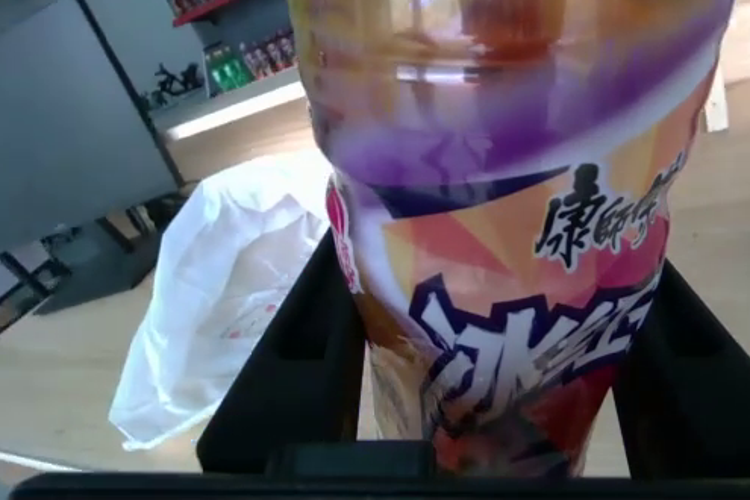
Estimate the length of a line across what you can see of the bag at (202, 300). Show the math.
Real size ≈ 31.8 cm
Edges: (122, 430), (293, 155)
Apparent size = sqrt((293 - 122)^2 + (430 - 155)^2) = 324 px
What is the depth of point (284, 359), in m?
0.079
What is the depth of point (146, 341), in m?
0.489
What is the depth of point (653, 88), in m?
0.061
